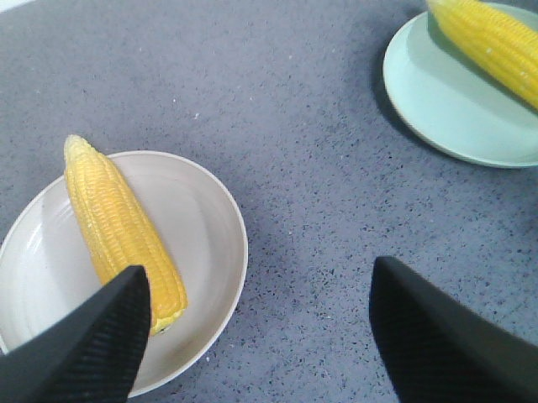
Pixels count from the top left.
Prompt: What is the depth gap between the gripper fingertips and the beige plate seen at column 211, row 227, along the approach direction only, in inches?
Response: The along-axis distance from the fingertips to the beige plate seen at column 211, row 227 works out to 8.2 inches.

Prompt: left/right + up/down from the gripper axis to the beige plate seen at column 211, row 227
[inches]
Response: The sideways and vertical offset from the gripper's axis to the beige plate seen at column 211, row 227 is 1.5 inches left and 3.5 inches down.

